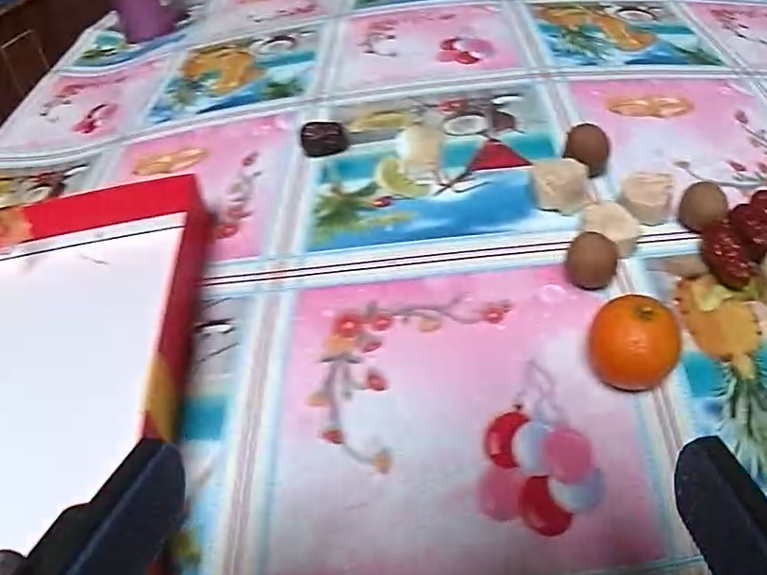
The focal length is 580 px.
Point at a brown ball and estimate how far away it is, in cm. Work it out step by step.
Position in the image: (593, 256)
Endpoints: (583, 288), (599, 233)
Size in pixels = sqrt((599 - 583)^2 + (288 - 233)^2) = 57 px
True size ≈ 2.2 cm
Distance from the camera = focal length * true size / size in pixels = 580 * 2.2 / 57 = 22.4 cm
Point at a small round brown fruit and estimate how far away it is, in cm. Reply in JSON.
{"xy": [704, 205], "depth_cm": 22.7}
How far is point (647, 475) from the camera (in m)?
0.17
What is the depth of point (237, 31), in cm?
46.0
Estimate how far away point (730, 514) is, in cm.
8.0
